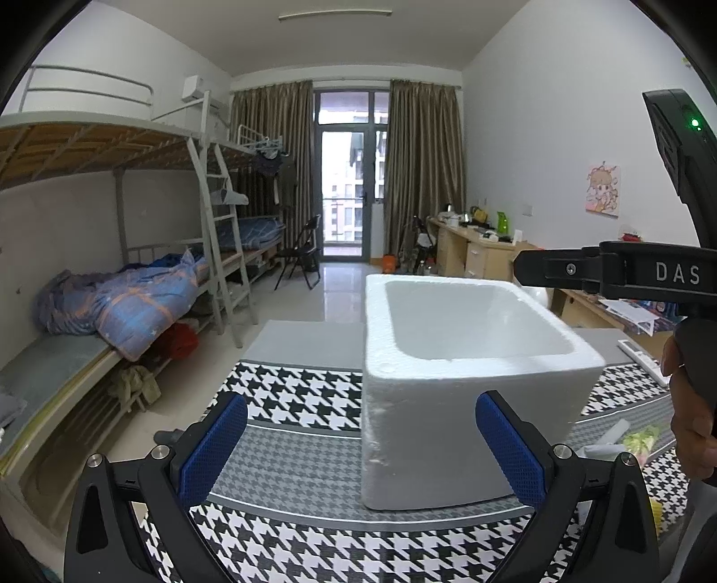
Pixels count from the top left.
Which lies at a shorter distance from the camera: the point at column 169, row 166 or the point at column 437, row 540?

Checking the point at column 169, row 166 against the point at column 437, row 540, the one with less depth is the point at column 437, row 540.

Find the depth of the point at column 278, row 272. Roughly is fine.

Seen from the camera, the point at column 278, row 272 lies at a depth of 3.3 meters.

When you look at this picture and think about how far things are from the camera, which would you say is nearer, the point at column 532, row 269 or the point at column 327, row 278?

Of the point at column 327, row 278 and the point at column 532, row 269, the one nearer the lens is the point at column 532, row 269.

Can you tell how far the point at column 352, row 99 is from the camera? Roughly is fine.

The depth of the point at column 352, row 99 is 3.1 meters.

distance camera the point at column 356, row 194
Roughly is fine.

The point at column 356, row 194 lies at roughly 3.6 meters from the camera.

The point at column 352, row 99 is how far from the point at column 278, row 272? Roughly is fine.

From the point at column 278, row 272 to the point at column 352, row 99 it is 2.7 meters.

